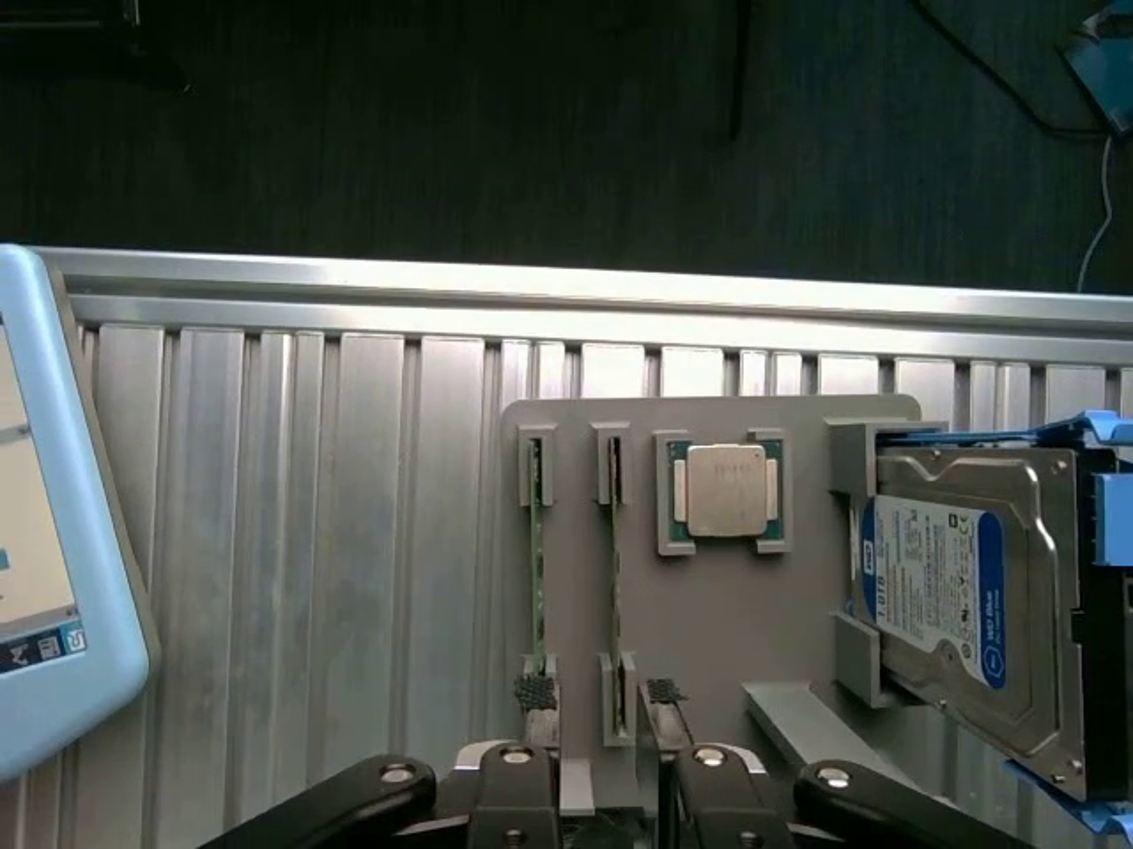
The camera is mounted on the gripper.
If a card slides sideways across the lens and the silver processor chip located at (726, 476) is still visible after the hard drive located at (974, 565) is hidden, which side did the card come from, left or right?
right

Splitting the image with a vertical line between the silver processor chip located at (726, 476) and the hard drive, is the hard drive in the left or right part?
right

